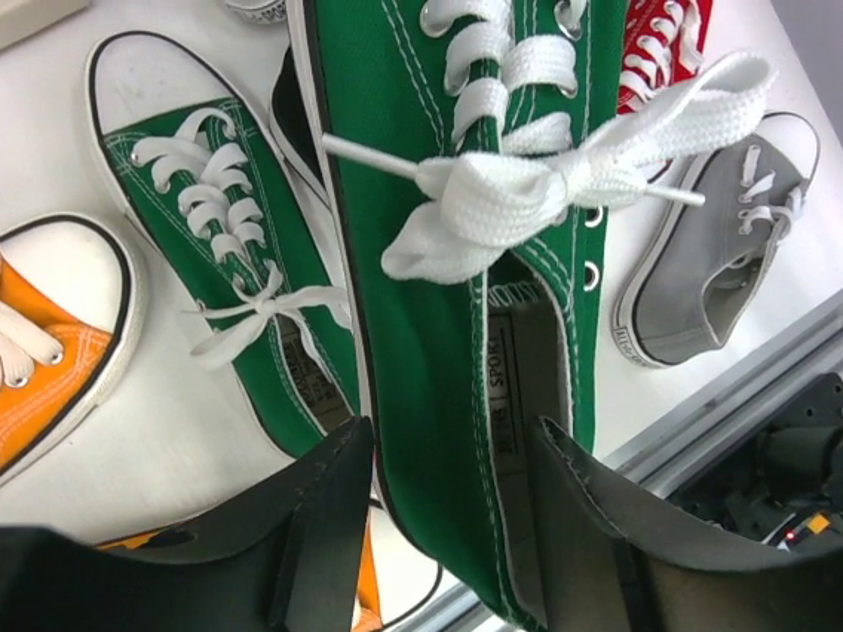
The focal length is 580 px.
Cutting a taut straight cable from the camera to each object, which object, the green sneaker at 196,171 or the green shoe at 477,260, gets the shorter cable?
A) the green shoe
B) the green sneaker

A

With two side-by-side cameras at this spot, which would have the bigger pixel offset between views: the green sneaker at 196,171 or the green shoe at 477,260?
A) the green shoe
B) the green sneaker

A

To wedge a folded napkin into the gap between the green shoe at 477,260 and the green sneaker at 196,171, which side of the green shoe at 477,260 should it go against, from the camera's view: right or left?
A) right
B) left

B

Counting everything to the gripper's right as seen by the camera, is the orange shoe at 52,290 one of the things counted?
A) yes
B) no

B

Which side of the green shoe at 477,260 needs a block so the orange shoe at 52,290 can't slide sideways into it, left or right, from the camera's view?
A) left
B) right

A

